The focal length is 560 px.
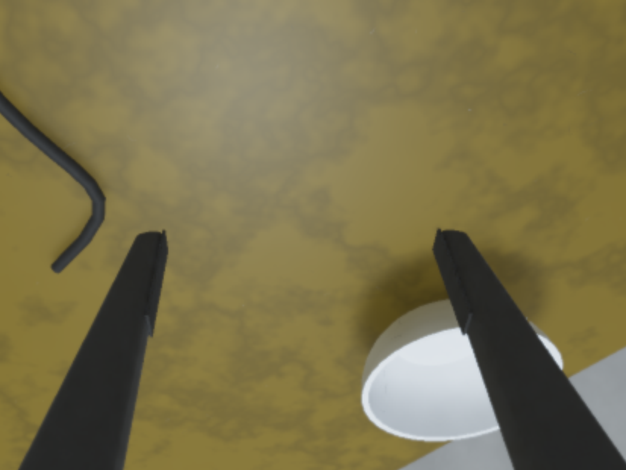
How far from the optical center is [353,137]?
0.786 feet

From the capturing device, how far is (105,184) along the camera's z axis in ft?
0.790

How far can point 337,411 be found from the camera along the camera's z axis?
382mm

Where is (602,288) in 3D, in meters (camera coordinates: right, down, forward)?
(0.155, 0.028, 0.324)

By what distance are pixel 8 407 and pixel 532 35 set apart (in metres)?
0.352

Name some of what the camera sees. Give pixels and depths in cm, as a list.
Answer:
- bowl (429, 378): 35.1 cm

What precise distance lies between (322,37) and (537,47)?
84mm

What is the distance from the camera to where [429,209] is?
27.2 cm

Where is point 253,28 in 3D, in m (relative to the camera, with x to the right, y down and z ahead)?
(-0.022, -0.077, 0.202)

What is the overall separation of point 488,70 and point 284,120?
0.273ft

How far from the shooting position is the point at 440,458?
1.957 ft

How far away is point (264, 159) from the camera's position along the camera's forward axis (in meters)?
0.242

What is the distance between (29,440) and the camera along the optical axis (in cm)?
37.1

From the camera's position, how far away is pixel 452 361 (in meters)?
0.349
